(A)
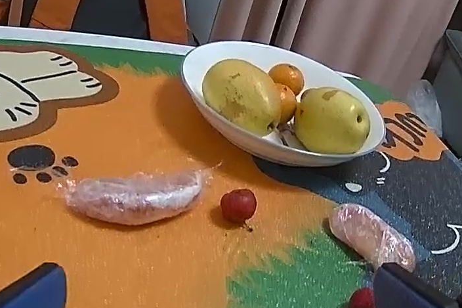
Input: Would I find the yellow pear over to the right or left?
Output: right
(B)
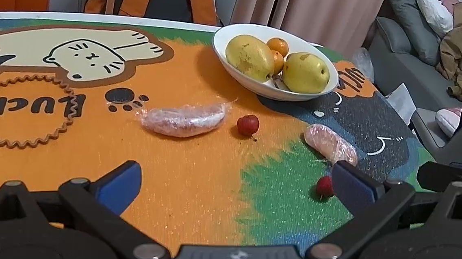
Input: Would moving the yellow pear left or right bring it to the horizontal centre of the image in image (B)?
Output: left
